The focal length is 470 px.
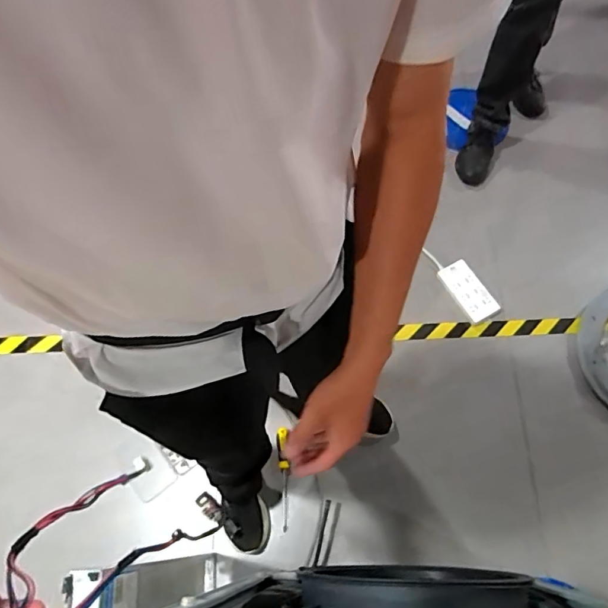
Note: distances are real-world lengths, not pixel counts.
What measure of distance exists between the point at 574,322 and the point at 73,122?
134.7cm

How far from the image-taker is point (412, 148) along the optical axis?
1.193ft

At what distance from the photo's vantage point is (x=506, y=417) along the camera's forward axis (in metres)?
1.166

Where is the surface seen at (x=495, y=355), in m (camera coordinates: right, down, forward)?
(0.545, 0.148, 1.252)

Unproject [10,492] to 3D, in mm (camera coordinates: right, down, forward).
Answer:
(-670, 452, 1189)

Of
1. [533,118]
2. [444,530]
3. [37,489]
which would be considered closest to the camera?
[444,530]

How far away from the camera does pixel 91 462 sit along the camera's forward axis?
1.231 metres

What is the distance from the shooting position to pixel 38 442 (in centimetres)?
125.7

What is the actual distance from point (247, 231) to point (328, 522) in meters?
0.994

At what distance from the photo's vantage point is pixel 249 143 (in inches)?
9.55

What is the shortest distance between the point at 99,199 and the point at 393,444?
1.091 meters

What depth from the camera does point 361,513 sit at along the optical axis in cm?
111.3

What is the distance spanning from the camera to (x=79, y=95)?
8.25 inches

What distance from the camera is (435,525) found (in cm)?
108.6

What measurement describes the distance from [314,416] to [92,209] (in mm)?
268

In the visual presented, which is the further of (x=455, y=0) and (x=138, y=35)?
(x=455, y=0)

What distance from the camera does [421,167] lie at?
0.372 m

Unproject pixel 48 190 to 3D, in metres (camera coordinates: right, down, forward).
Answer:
(-0.109, -0.048, 0.235)

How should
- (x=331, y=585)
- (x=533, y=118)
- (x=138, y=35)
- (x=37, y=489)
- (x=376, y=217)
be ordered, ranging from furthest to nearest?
(x=533, y=118) → (x=37, y=489) → (x=331, y=585) → (x=376, y=217) → (x=138, y=35)

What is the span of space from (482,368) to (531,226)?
513mm

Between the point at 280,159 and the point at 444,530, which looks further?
the point at 444,530

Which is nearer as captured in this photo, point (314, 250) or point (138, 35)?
point (138, 35)

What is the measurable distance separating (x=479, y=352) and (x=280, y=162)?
45.60 inches
